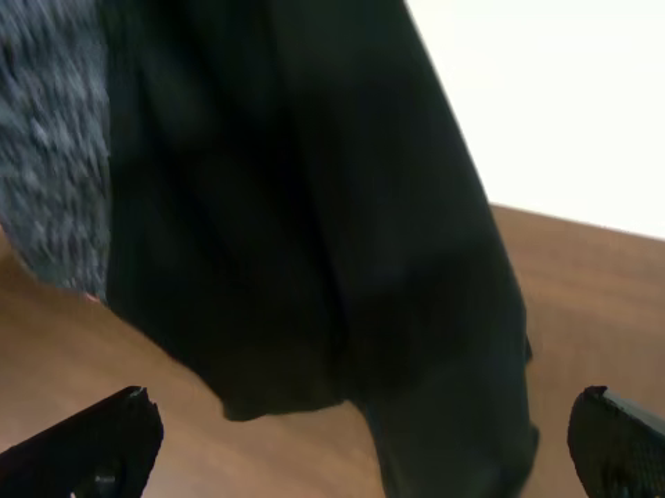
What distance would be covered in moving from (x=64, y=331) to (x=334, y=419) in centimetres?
45.7

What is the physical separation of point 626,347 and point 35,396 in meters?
0.781

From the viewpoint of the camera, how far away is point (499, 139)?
58.9 centimetres

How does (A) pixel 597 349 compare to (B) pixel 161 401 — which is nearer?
(A) pixel 597 349

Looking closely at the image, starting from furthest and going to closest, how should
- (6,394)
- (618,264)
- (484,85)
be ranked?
(6,394) → (618,264) → (484,85)

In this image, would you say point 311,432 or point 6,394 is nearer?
point 311,432

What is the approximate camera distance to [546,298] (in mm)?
571

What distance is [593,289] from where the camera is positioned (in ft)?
1.846

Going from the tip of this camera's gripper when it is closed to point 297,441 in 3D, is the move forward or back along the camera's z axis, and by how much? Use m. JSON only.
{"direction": "forward", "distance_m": 0.435}

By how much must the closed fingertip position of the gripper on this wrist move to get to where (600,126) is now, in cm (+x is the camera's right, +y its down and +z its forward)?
(31.0, -17.9, 41.1)

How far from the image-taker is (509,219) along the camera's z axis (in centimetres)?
66.2

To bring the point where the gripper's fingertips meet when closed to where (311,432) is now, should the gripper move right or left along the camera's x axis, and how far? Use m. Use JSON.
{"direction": "left", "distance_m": 0.031}

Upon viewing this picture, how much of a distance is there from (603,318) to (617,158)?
0.655 ft

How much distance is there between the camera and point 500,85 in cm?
52.8

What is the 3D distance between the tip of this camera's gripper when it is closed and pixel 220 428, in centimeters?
52.1

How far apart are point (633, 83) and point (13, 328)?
923 millimetres

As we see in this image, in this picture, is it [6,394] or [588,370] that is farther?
[6,394]

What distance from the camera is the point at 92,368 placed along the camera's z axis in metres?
0.658

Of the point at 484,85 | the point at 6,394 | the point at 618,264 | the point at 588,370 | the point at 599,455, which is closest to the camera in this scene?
the point at 599,455

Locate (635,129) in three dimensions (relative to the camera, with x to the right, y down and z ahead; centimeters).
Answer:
(34.6, -13.7, 48.7)

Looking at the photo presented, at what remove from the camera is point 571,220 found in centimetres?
63.5

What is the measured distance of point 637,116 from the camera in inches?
18.70

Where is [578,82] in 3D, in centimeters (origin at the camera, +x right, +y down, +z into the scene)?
(27.4, -18.6, 47.9)

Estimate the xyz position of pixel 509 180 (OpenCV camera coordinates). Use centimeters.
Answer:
(25.7, -10.0, 63.7)

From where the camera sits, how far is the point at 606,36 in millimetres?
431

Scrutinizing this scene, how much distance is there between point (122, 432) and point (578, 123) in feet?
1.886

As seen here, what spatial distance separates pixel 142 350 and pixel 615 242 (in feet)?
2.249
